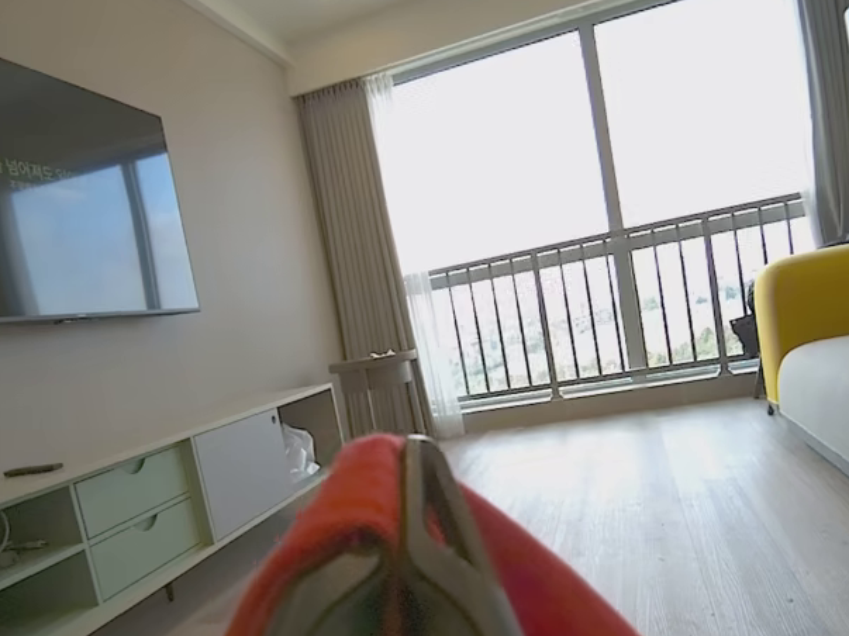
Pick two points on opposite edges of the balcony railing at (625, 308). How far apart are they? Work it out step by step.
Real size ≈ 76.5 cm
Edge pixels: (610, 234), (640, 377)
Size in the image = √((640 - 610)² + (377 - 234)²) = 146 px
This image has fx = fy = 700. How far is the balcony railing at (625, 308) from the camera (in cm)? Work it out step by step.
Distance = focal length × real size / size in the image = 700 × 76.5 / 146 = 366.8 cm
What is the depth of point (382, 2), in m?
3.560
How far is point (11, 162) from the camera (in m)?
1.914
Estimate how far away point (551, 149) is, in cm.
365.7
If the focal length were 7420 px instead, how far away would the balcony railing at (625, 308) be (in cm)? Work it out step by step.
Distance = focal length × real size / size in the image = 7420 × 76.5 / 146 = 3887.9 cm
